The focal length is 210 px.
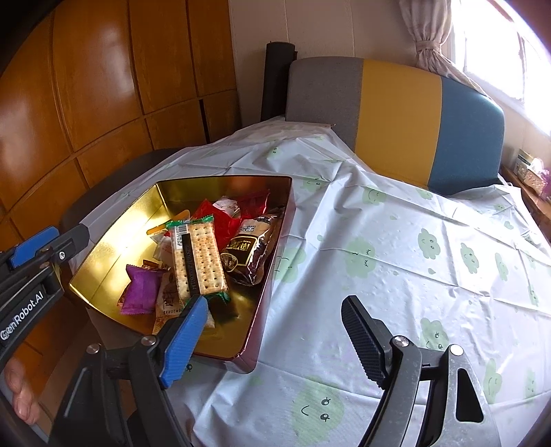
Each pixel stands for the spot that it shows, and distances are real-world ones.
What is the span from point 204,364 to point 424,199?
46.4 centimetres

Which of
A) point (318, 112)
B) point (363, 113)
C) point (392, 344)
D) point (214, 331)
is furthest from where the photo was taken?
point (318, 112)

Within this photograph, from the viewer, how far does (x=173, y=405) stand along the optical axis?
14.0cm

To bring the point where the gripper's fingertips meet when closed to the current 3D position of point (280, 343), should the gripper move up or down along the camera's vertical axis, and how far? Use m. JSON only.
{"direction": "down", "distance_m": 0.064}

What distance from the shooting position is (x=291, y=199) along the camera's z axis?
0.29 m

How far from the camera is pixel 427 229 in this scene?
293 millimetres

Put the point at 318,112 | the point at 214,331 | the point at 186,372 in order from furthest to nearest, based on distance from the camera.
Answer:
the point at 318,112
the point at 214,331
the point at 186,372

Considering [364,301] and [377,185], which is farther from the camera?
[377,185]

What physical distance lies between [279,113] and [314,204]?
3.108 feet

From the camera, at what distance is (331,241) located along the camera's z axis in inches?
11.25

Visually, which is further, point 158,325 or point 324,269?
point 324,269

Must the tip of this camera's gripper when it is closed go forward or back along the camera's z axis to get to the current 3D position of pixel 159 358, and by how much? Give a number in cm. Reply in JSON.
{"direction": "back", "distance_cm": 6.7}

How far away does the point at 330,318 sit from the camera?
0.20m

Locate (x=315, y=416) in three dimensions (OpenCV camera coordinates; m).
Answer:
(0.035, 0.151, 0.131)

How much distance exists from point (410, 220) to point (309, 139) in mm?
374

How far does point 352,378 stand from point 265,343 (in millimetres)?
91

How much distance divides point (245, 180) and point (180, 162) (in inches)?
14.14

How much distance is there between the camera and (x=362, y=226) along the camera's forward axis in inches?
11.83

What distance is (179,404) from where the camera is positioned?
0.14 metres

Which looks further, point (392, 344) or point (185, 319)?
point (185, 319)

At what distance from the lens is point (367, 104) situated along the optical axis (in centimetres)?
72.5

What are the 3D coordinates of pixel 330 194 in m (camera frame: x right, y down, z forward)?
(0.099, -0.080, 0.360)

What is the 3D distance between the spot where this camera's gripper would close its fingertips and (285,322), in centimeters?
9.1

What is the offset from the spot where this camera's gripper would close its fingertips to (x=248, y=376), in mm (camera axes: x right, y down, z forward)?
(-25, 90, 37)

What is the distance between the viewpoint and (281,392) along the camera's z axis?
0.15 metres

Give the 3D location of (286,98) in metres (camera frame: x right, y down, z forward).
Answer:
(0.066, -0.770, 0.959)

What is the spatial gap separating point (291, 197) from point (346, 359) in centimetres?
21.9
